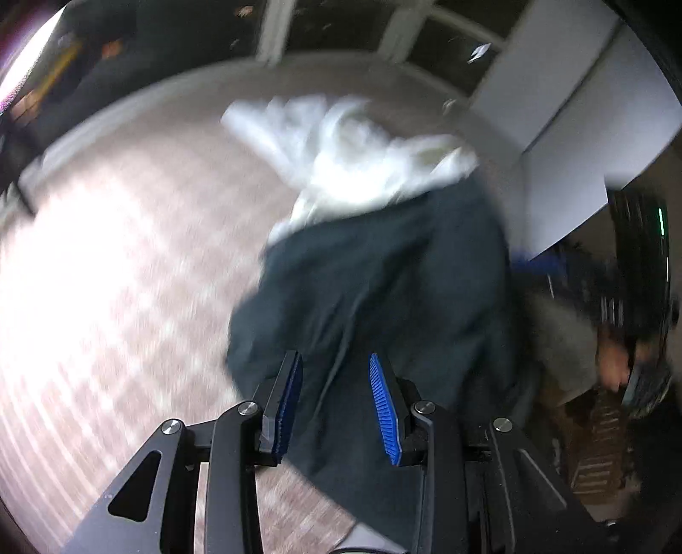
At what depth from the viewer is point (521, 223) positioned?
521mm

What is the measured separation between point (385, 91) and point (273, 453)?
89.8 cm

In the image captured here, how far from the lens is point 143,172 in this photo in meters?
0.297

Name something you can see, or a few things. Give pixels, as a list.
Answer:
- dark blue-green garment [384,281]
- white garment [354,158]

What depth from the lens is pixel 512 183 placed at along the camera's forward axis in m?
0.620

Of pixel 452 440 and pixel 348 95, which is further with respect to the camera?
pixel 348 95

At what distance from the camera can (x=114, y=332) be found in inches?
8.09

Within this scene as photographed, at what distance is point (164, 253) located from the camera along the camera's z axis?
0.261 meters

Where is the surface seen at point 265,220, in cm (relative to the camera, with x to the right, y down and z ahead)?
(-9.3, -8.6, 31.7)

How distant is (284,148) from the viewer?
0.367 metres

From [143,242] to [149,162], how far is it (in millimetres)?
170

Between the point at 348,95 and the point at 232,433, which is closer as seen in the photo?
the point at 232,433

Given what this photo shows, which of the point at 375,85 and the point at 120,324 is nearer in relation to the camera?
the point at 120,324

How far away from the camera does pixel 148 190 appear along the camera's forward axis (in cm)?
28.7

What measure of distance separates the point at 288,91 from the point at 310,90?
0.204 feet

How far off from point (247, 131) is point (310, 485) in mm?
515

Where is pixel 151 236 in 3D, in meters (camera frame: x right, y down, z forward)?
(-0.235, -0.064, 0.263)

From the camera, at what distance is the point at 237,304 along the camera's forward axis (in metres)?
0.262
